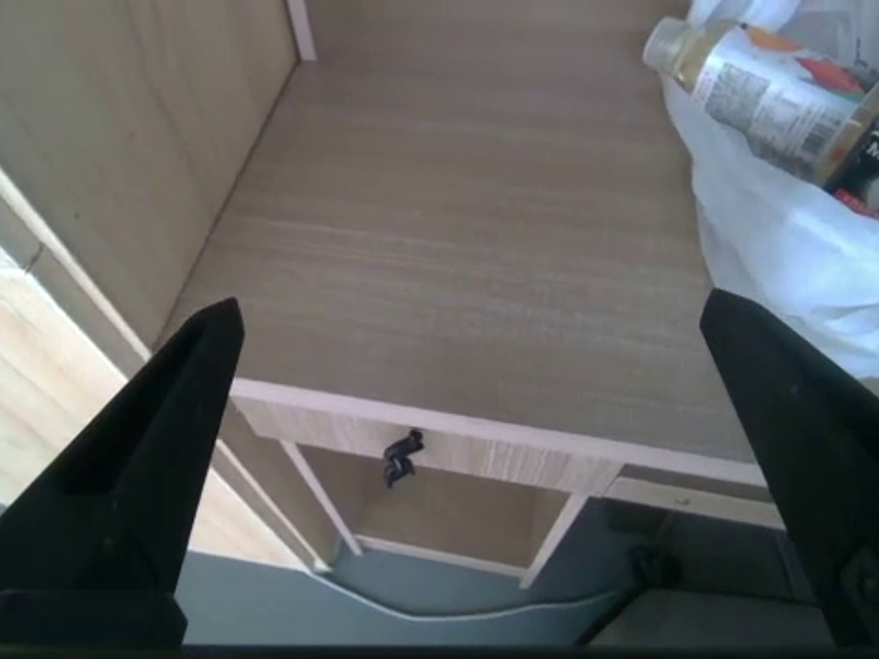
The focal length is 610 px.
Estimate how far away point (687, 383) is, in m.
0.340
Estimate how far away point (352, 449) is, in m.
0.450
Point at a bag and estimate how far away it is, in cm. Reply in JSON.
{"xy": [876, 284], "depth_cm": 28.7}
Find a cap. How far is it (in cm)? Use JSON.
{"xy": [663, 44], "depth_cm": 42.2}
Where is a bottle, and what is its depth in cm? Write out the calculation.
Location: (773, 90)
Endpoints: (652, 32), (841, 126)
Size in pixels = sqrt((841 - 652)**2 + (126 - 32)**2) = 211 px
Real size ~ 13.9 cm
Depth = focal length * real size / size in pixels = 610 * 13.9 / 211 = 40.2 cm
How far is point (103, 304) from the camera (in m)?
0.315
